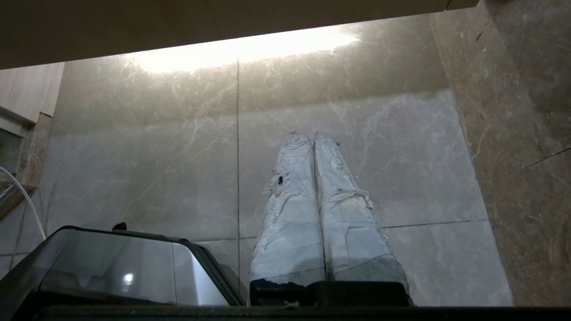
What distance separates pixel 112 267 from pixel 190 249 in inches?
4.28

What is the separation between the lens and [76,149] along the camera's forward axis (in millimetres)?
793

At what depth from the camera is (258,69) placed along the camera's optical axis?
2.664ft

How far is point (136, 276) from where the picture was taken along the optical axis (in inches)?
15.95

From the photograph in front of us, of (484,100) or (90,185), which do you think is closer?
(484,100)

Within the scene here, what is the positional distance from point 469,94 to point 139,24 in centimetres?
72.0

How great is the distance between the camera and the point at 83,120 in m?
0.821

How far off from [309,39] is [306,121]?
265mm

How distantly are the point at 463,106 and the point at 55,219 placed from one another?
1057mm

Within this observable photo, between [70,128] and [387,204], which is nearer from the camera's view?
[387,204]

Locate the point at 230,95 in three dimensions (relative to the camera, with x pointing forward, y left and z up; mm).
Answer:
(793, 156, 183)

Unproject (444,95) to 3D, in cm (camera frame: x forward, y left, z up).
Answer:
(73.1, -40.1, 16.8)

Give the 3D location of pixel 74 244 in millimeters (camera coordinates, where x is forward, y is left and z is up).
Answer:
(423, 318, -125)

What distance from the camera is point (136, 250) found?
0.419m

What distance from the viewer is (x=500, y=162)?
1.863ft

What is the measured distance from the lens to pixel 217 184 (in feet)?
2.342

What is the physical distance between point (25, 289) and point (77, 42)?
18.40 inches

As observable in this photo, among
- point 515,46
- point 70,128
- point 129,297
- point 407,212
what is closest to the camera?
point 129,297

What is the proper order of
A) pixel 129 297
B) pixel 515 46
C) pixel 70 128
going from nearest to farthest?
pixel 129 297
pixel 515 46
pixel 70 128

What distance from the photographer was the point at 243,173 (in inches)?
28.21

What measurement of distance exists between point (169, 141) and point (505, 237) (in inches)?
31.86

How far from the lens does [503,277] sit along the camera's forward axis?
1.915ft

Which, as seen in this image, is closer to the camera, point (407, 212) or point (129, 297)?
point (129, 297)
